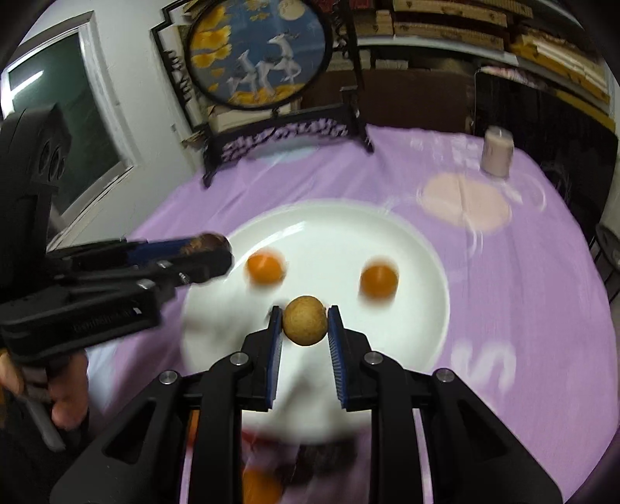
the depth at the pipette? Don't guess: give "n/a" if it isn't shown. n/a
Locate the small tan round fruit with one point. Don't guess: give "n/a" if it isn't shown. [304, 320]
